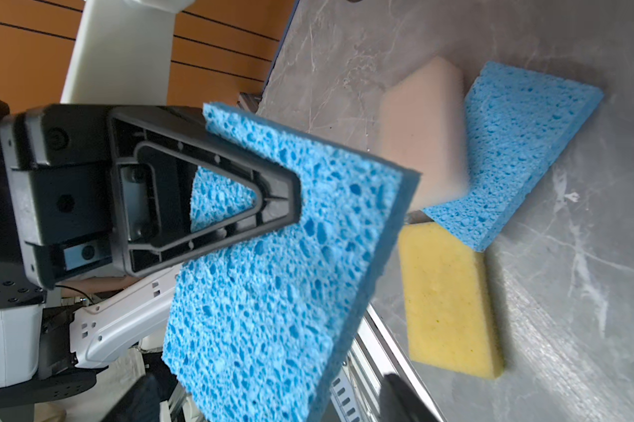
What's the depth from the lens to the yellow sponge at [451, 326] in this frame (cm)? 27.9 cm
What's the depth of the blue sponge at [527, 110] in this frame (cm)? 23.5 cm
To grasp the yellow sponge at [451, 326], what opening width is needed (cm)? 6.8 cm
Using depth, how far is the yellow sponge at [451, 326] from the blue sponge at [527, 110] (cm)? 16.6 cm
